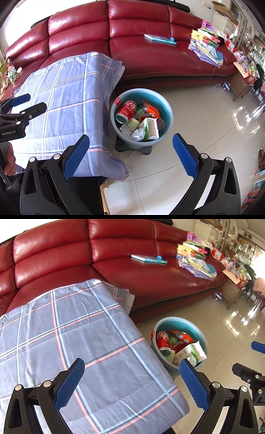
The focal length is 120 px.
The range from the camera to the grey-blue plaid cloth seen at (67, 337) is 11.7in.
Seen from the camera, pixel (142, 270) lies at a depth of 30.5in.
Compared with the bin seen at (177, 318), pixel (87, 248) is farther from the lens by 12.7in.
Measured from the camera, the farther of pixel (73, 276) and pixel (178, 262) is pixel (178, 262).
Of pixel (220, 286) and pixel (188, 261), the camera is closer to pixel (188, 261).
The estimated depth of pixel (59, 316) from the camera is 13.6in.
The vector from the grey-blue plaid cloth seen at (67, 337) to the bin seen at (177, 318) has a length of 16.3in.
